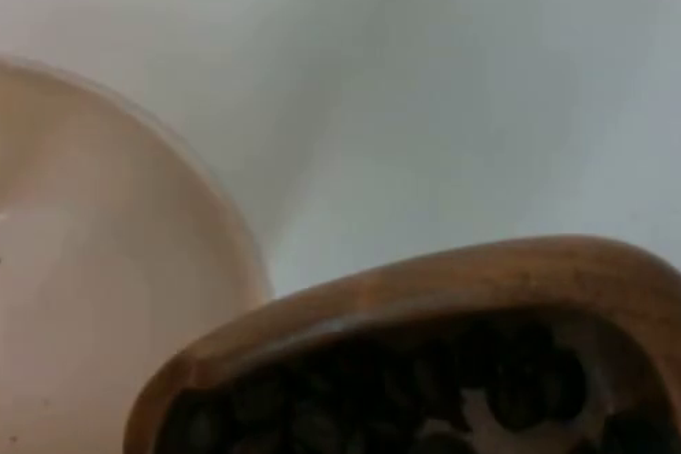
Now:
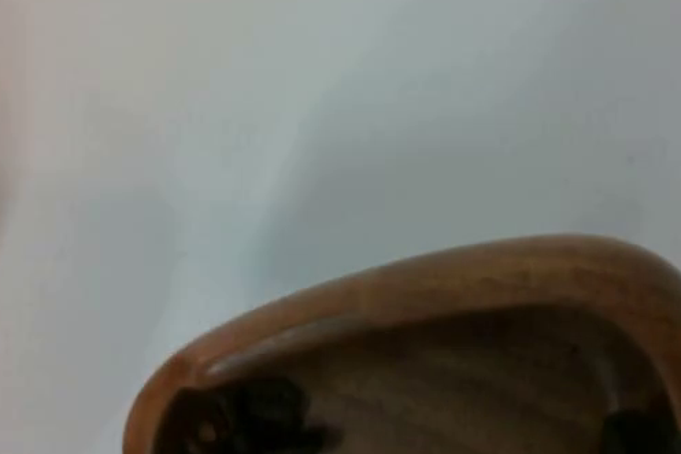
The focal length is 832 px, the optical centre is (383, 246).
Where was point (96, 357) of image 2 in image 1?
[318, 279]
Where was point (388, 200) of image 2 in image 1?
[525, 208]
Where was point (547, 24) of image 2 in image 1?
[640, 113]
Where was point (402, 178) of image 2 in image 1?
[535, 195]
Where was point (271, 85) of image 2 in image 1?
[461, 118]
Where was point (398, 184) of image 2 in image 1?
[532, 198]
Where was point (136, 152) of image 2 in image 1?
[364, 146]
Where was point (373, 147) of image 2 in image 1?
[520, 171]
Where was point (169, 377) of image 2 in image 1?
moved
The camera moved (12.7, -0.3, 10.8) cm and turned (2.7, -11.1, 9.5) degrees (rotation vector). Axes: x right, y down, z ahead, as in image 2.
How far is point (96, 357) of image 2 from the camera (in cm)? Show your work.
In image 1: (318, 279)
Lens distortion: small
Without the rotation = (318, 279) rotated by (-2.7, 11.1, -9.5) degrees = (489, 315)
Parallax in x = 489 - 96 = 393 px
Pixels from centre = 489 - 383 = 106 px
Depth = (focal length · move right - pixels from centre · move ahead) / parallax = (832 · 12.7 - 106 · 10.8) / 393 = (10566.4 - 1144.8) / 393 = 9421.6 / 393 = 24.0 cm
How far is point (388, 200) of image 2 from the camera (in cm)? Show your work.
In image 1: (525, 208)
Lens distortion: small
Without the rotation = (525, 208) rotated by (-2.7, 11.1, -9.5) degrees = (692, 208)
Parallax in x = 692 - 388 = 304 px
Pixels from centre = 692 - 383 = 309 px
Depth = (focal length · move right - pixels from centre · move ahead) / parallax = (832 · 12.7 - 309 · 10.8) / 304 = (10566.4 - 3337.2) / 304 = 7229.2 / 304 = 23.8 cm
